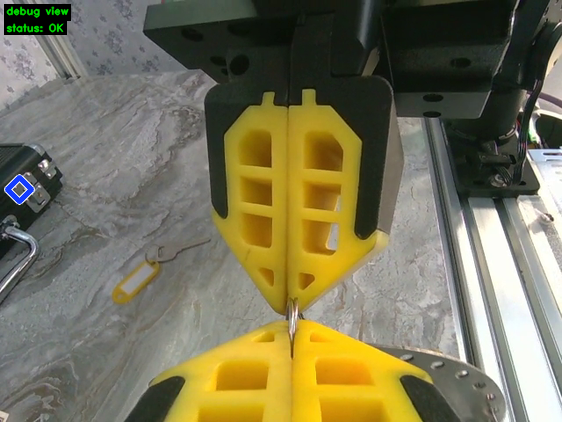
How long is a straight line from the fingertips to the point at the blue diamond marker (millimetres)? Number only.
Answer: 392
